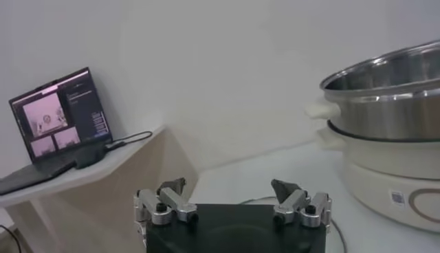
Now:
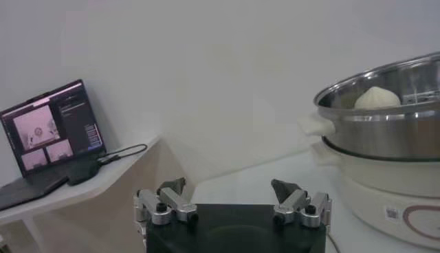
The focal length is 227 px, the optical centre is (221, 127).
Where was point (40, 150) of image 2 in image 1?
[49, 137]
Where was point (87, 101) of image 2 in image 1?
[94, 89]
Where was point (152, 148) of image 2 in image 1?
[158, 136]
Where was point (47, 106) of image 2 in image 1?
[55, 94]
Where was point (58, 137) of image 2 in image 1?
[65, 124]
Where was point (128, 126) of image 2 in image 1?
[134, 114]
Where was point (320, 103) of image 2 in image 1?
[326, 87]
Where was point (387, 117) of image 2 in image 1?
[395, 97]
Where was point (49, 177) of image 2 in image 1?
[57, 162]
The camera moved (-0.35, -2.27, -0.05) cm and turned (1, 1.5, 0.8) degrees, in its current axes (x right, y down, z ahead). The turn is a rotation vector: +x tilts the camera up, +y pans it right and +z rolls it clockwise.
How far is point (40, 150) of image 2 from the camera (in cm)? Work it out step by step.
Match in image 1: (49, 137)
Lens distortion: small
Without the rotation = (49, 137) rotated by (-1, -1.5, -0.8) degrees = (39, 144)
Disparity in y = 144 - 150 = -6 px, too small to triangulate
Depth by eye: about 76.5 cm
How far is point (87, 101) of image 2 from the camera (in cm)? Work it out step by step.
Match in image 1: (94, 89)
Lens distortion: small
Without the rotation = (94, 89) rotated by (-1, -1.5, -0.8) degrees = (86, 94)
Disparity in y = 94 - 101 = -7 px, too small to triangulate
Depth by eye: about 72.1 cm
